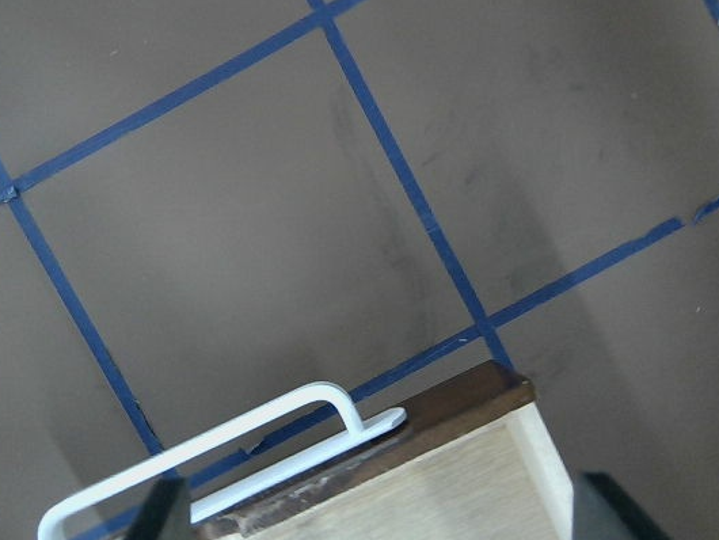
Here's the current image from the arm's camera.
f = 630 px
> Estimate the distance between the fingertips and the handle.
A. 14.2 centimeters B. 20.5 centimeters
A
